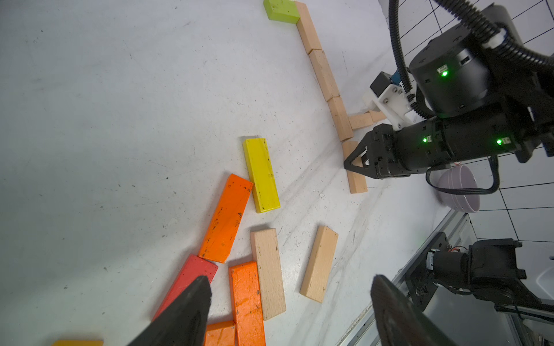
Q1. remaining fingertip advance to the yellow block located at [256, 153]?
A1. approx. 17.0 centimeters

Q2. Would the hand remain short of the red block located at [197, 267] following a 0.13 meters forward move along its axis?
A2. no

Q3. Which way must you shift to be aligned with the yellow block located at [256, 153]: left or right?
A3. left

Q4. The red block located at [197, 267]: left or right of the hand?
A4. left

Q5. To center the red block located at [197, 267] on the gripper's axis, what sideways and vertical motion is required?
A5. 8.7 centimeters left, 7.3 centimeters down

